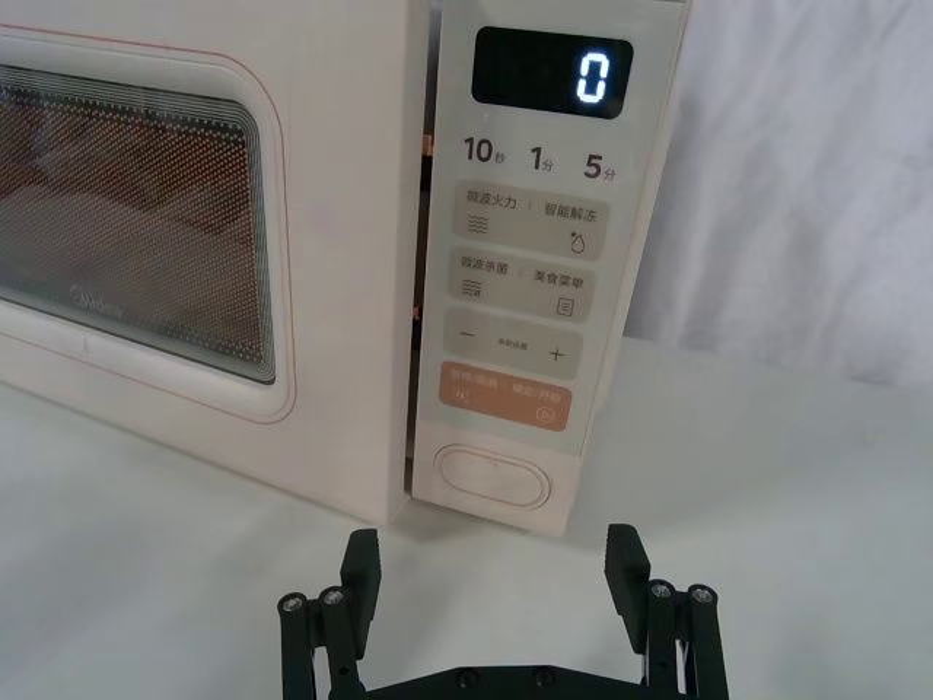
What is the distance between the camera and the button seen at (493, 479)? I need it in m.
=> 0.275
